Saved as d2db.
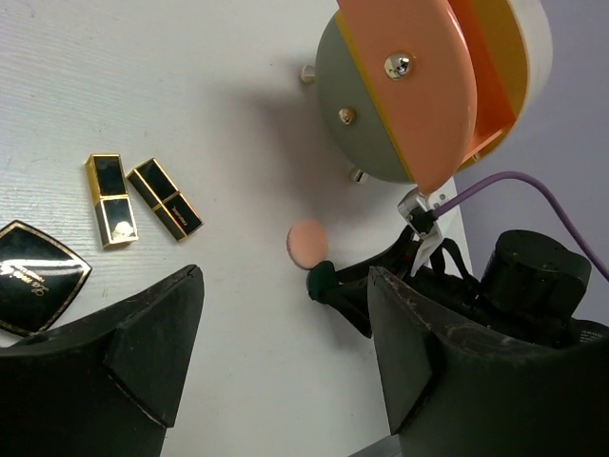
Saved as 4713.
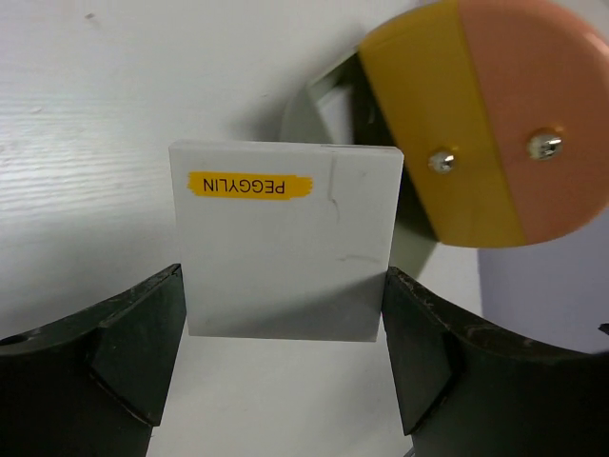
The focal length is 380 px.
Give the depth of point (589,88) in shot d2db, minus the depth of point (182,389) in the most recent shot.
0.338 metres
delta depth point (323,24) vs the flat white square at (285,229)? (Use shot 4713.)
0.279 metres
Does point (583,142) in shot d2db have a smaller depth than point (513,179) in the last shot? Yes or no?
no
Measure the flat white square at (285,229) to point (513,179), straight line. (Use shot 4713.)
0.250 metres
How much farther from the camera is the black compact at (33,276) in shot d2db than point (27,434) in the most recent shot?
0.193 metres
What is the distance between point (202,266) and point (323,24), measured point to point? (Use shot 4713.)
0.369 metres
